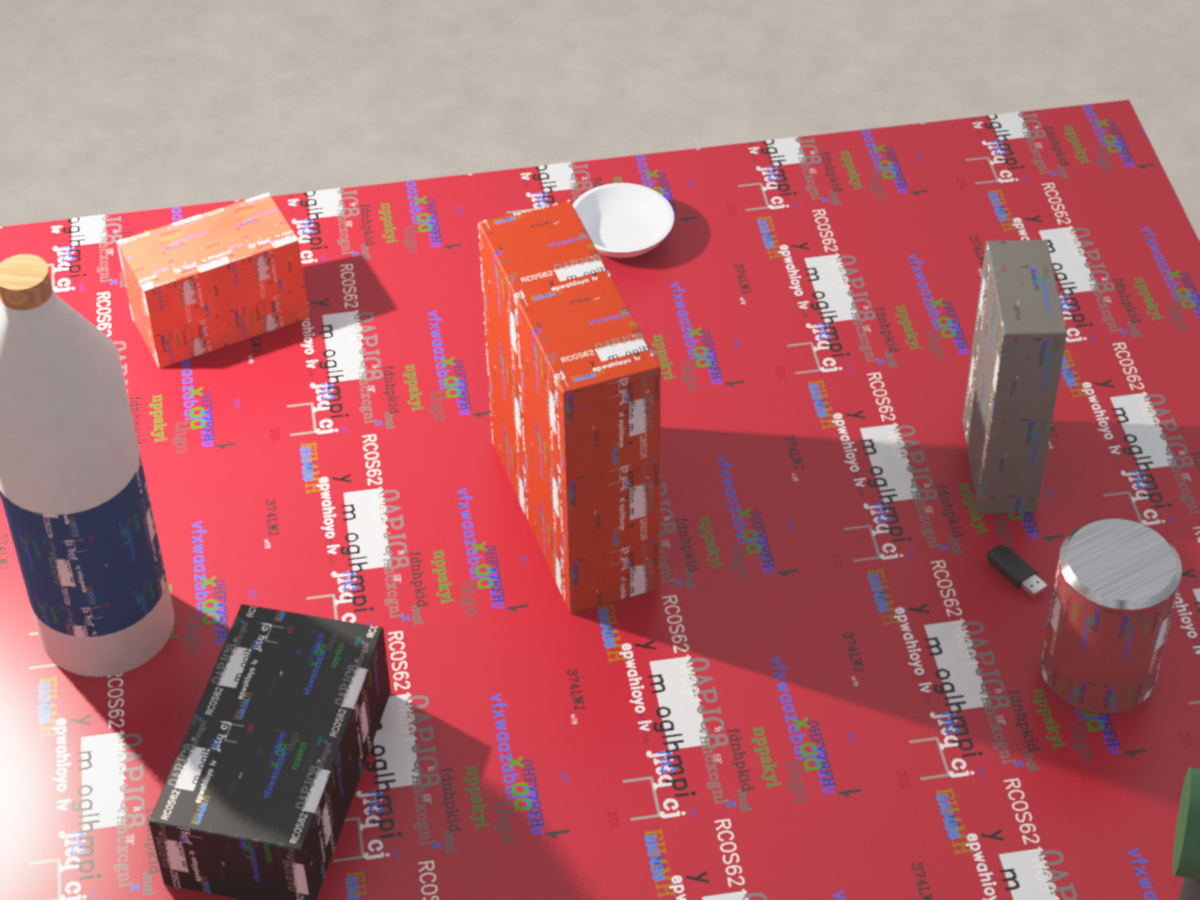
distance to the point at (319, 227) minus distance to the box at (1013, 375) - 0.31 m
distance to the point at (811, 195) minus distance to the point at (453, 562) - 0.26 m
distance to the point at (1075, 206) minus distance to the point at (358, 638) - 0.37 m
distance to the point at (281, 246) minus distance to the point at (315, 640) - 0.24 m
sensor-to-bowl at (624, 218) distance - 1.90 m
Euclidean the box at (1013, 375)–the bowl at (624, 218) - 0.41 m
